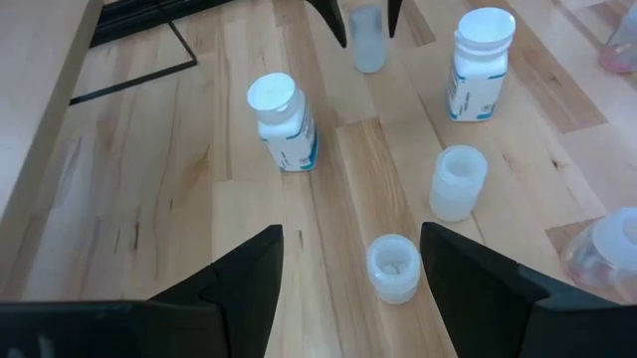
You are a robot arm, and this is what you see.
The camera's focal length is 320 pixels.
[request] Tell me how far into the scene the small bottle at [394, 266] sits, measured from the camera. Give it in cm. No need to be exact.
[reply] 19
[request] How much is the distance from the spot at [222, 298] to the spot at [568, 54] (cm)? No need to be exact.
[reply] 38
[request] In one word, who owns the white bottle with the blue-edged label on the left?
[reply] Unknown
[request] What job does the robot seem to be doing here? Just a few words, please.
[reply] Picking up or handling small bottles
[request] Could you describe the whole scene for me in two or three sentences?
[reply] Several white and translucent bottles stand spread out on a light wooden surface. Dark gripper fingers reach in from the bottom of the view, and two more dark tips are visible at the top. A pale edge and a thin black frame-like shape appear on the left.
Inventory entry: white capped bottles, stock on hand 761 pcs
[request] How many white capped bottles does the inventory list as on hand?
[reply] The inventory lists 761 pcs on hand.
